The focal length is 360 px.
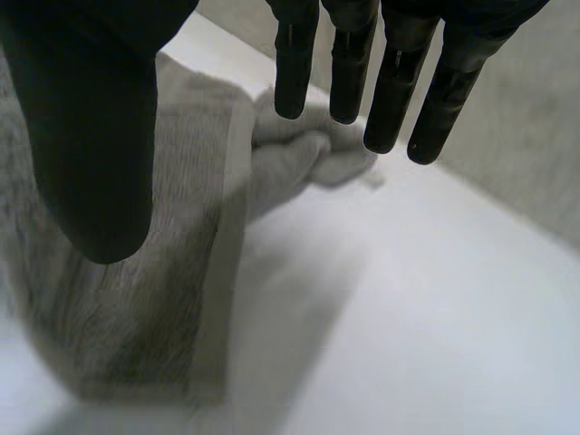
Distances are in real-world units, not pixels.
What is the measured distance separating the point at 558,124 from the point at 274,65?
48.8cm

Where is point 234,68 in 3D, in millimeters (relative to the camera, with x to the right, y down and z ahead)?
(-90, -251, 612)

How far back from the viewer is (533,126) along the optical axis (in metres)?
0.55

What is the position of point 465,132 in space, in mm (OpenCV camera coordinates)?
(301, -138, 600)

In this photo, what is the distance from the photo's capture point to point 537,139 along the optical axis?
0.56m

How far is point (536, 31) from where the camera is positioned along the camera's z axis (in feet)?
1.68

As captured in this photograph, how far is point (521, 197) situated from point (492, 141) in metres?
0.11

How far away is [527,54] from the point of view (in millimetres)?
525

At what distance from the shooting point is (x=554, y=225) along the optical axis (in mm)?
589

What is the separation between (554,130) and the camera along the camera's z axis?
0.54 metres

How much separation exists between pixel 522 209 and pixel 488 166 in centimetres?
9.4

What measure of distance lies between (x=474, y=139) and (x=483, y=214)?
143 mm

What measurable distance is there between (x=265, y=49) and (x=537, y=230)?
590mm

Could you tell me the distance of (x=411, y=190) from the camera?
0.50 m

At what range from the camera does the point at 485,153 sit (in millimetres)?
597

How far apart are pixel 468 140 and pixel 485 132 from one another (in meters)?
0.03

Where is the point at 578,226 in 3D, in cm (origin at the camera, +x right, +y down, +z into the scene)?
(47.3, 1.9, 57.3)

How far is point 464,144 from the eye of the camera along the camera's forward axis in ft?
1.99
